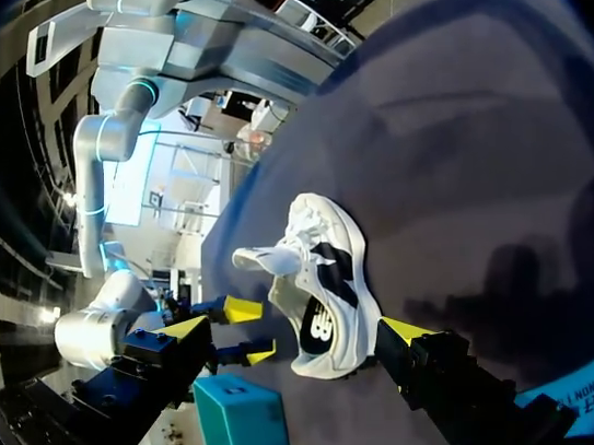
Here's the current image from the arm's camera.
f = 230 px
Q1. Pixel (363, 227) closer than the shoe at pixel (325, 295)?
A1. no

Q2. Which is the closer of the two, pixel (325, 150) or pixel (121, 332)?
A2. pixel (121, 332)

Q3. Depth ordering question: pixel (257, 288) in front of pixel (152, 190) relative to the camera?
A3. yes

Q4. Compute the depth of pixel (213, 178) in camera coordinates.
A4. approximately 339.0 cm

Q5. I'd like to know the distance between the shoe at pixel (325, 295) and pixel (382, 231).
A5. approximately 12.1 cm

Q6. Looking at this photo, what's the depth of pixel (382, 231)?
A6. approximately 30.3 cm

